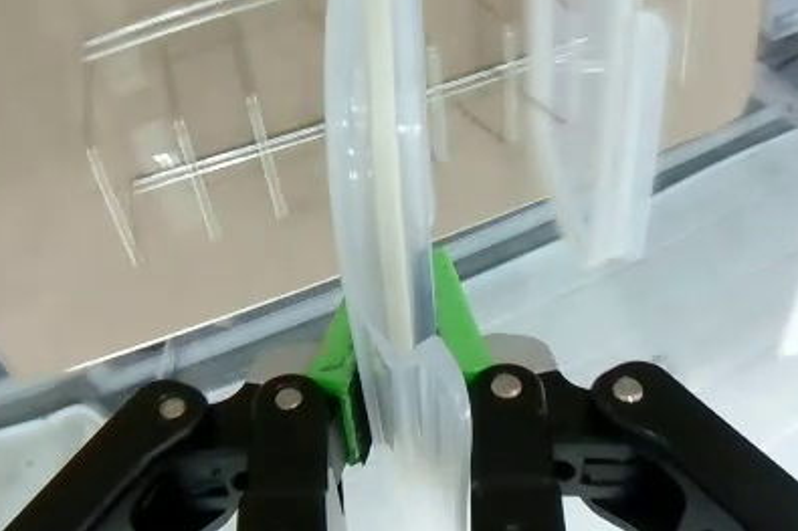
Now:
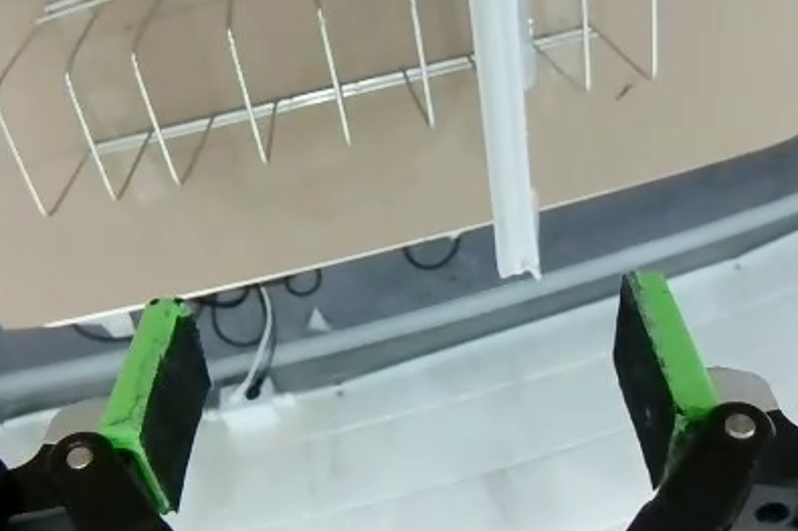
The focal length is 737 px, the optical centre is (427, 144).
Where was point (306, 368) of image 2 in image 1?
[214, 364]
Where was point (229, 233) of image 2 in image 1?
[265, 254]
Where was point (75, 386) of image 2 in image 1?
out of view
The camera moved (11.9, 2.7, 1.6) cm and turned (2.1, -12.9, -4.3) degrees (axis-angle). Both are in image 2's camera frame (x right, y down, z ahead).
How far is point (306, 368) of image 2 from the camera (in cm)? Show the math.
In image 1: (214, 364)
Lens distortion: too large to triangulate
Depth ≈ 166.2 cm
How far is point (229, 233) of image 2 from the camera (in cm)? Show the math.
In image 1: (265, 254)
Lens distortion: small
Without the rotation = (265, 254) rotated by (-2.1, 12.9, 4.3) degrees = (424, 273)
Shift in x = 424 - 229 = 195 px
Pixels from centre = 424 - 427 = -3 px
Depth = (focal length * move right - pixels from centre * move ahead) / shift = (737 * 11.9 - (-3) * 1.6) / 195 = (8770.3 - (-4.8)) / 195 = 8775.1 / 195 = 45.0 cm
